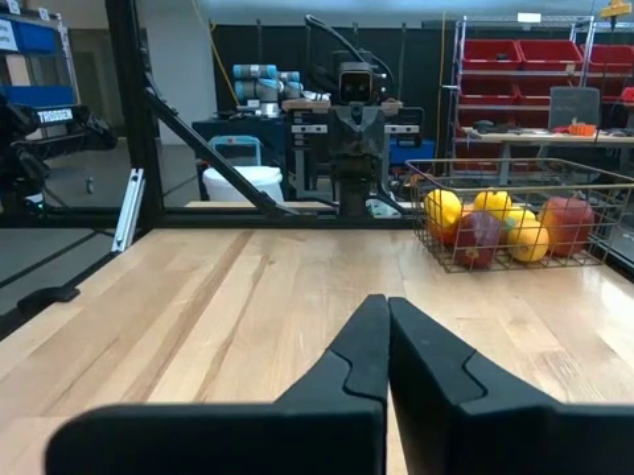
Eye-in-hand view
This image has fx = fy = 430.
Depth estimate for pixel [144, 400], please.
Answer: I'd estimate 35.7 cm.
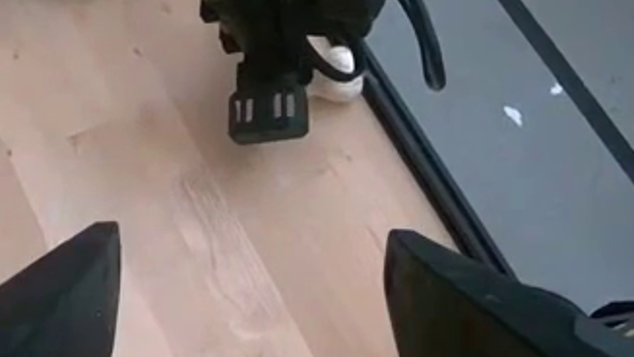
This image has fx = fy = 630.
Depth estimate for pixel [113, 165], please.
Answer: I'd estimate 47.9 cm.
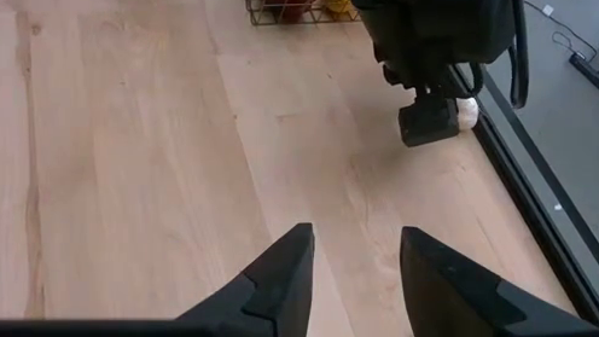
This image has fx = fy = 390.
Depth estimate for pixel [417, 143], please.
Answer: I'd estimate 38.2 cm.
